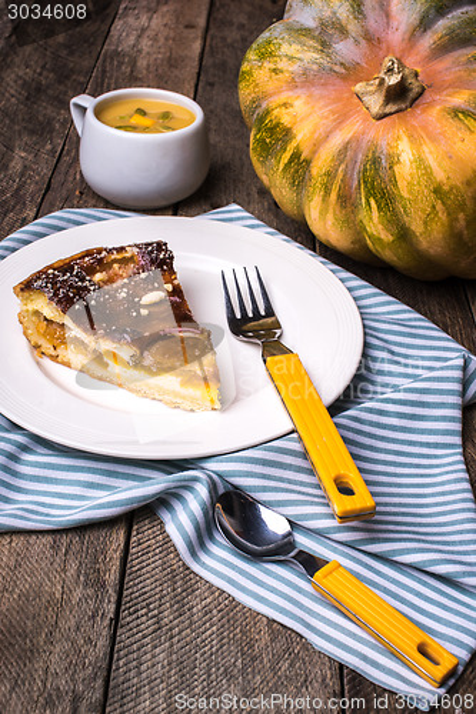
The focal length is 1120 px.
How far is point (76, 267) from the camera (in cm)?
79.0
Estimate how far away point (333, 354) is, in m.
0.754
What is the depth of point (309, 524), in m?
0.662
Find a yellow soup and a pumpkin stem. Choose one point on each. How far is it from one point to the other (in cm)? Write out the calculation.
Yellow soup: pixel (145, 116), depth ≈ 94.1 cm
Pumpkin stem: pixel (390, 89), depth ≈ 79.2 cm
Gap in the image plane ≈ 18.6 cm
Depth gap = 94.1 − 79.2 = 14.9 cm
Total distance = √(gap in the image plane² + depth gap²) = √(18.6² + 14.9²) = 23.8 cm
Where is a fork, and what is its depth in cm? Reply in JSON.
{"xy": [302, 401], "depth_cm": 69.4}
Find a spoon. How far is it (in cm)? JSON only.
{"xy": [332, 584], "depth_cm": 62.2}
